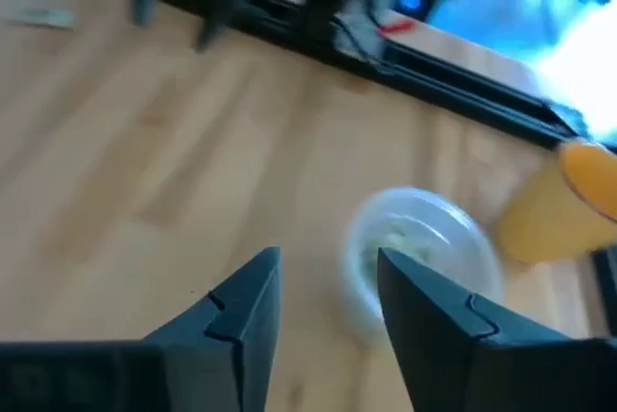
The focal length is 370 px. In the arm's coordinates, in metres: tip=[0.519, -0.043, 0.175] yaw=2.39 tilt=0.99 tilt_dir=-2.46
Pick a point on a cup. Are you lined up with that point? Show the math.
Cup: at (582, 204)
Spot straight below the gripper: (263, 381)
Gap right in the image ≈ 0.225 m
Gap up in the image ≈ 0.116 m
Image right, in the arm's axes = (cos(yaw), sin(yaw)) = (cos(2.39), sin(2.39)) = (-0.731, 0.683)
Image up, in the arm's axes = (-sin(yaw), cos(yaw)) = (-0.683, -0.731)
Move = gap right × image right + gap up × image up = 0.225 × (-0.731, 0.683) + 0.116 × (-0.683, -0.731) = (-0.244, 0.069) m
New position = tip + move = (0.519, -0.043) + (-0.244, 0.069) = (0.275, 0.026) m
Length of the move = √((-0.244)² + 0.069²) = 0.254 m
Lined up (within 0.02 m)? 0.254 ≥ 0.02, so no
